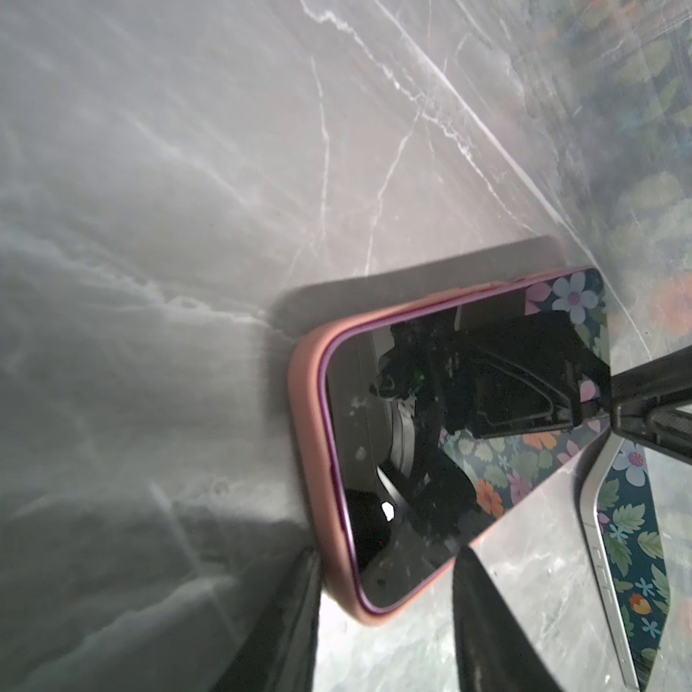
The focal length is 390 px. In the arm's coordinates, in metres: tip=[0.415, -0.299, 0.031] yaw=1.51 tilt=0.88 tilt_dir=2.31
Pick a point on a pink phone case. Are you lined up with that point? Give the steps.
Pink phone case: at (309, 364)
Going straight down, the gripper lands at: (379, 571)
Error right in the image ≈ -0.020 m
Error up in the image ≈ 0.047 m
Image right, in the arm's axes = (cos(yaw), sin(yaw)) = (cos(1.51), sin(1.51)) = (0.061, 0.998)
Image up, in the arm's axes = (-sin(yaw), cos(yaw)) = (-0.998, 0.061)
Move = error right · image right + error up · image up = -0.020 · (0.061, 0.998) + 0.047 · (-0.998, 0.061) = (-0.048, -0.017) m
Goal = tip + move = (0.415, -0.299) + (-0.048, -0.017) = (0.367, -0.316) m
Length of the move = √((-0.048)² + (-0.017)²) = 0.051 m
Lined up (within 0.02 m)? 0.051 ≥ 0.02, so no
